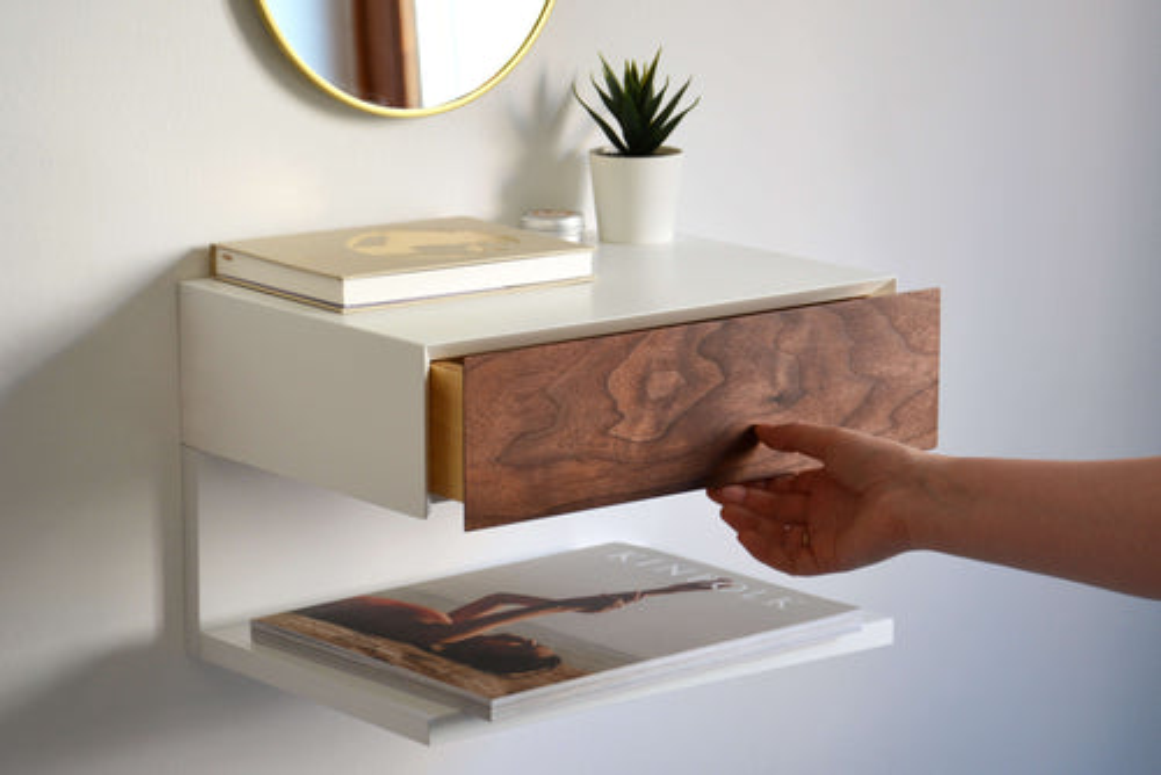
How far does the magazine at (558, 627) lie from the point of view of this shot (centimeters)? 156.4
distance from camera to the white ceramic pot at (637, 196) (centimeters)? 166.0
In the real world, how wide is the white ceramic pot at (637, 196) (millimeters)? 53
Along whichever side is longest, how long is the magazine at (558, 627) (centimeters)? 34.9
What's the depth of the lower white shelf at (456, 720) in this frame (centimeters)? 145.9
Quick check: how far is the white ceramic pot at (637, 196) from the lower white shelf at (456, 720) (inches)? 14.6
